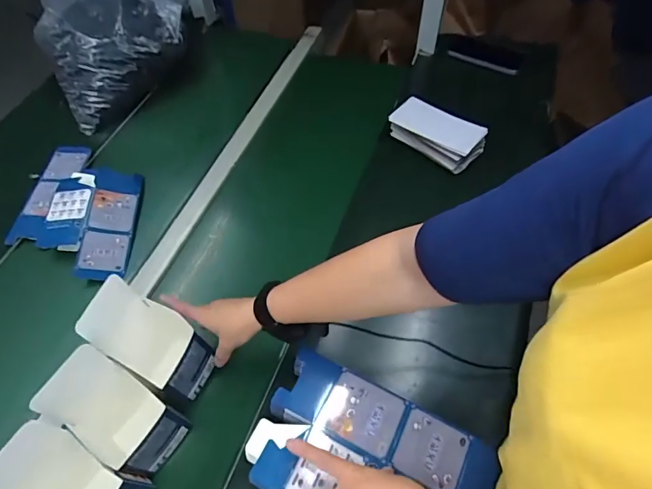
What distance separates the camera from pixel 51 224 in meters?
0.69

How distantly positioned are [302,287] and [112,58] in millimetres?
688

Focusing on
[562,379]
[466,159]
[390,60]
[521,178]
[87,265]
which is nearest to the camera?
[562,379]

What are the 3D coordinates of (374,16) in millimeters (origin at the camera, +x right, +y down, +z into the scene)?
(172, -822, 1570)

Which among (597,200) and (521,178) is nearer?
(597,200)

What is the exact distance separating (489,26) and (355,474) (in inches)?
54.17

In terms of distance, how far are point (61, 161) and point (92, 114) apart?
119mm

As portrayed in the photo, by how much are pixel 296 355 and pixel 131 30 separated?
0.74 meters

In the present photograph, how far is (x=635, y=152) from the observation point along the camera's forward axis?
0.23m

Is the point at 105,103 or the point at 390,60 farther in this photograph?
the point at 390,60

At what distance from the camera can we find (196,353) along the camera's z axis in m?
0.53

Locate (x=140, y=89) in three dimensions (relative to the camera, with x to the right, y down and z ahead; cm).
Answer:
(-39.9, -33.2, 88.9)

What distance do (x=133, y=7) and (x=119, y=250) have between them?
1.748 ft

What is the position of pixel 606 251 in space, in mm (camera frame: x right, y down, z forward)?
(154, 4, 240)

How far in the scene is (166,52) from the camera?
2.874 ft

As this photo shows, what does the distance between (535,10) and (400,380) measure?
138.7 cm

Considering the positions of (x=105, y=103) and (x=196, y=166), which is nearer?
(x=105, y=103)

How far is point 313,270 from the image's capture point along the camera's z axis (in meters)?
0.46

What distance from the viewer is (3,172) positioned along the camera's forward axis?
3.047ft

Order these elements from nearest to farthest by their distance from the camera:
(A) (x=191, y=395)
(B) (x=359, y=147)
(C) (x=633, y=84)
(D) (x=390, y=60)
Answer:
(A) (x=191, y=395)
(B) (x=359, y=147)
(D) (x=390, y=60)
(C) (x=633, y=84)

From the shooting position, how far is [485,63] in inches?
37.66

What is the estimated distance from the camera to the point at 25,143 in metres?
0.94

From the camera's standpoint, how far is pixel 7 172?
3.061 ft
